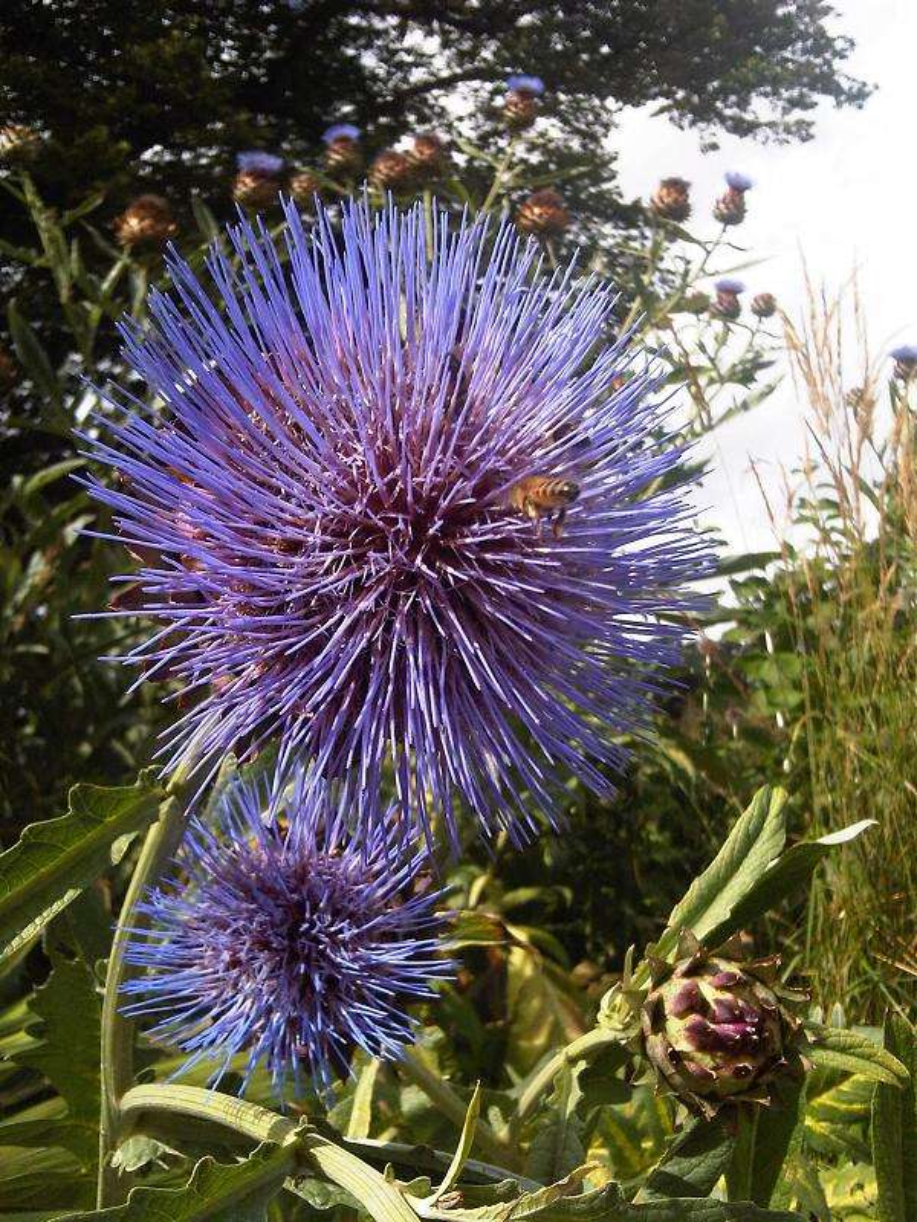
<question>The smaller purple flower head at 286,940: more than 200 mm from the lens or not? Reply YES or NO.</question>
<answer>YES.</answer>
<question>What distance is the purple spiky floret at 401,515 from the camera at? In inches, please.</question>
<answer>About 15.2 in.</answer>
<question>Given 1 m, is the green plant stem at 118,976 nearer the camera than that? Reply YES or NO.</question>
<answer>YES.</answer>
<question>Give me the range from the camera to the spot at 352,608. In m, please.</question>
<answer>About 0.384 m.</answer>
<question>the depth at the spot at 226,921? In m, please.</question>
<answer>About 0.445 m.</answer>
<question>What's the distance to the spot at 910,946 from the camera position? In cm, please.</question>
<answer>About 57.8 cm.</answer>
